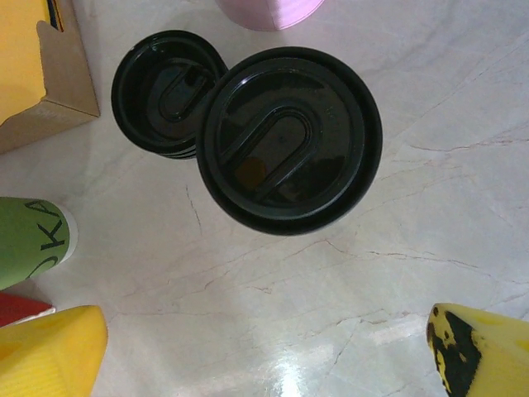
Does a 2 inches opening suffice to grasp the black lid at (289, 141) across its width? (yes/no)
No.
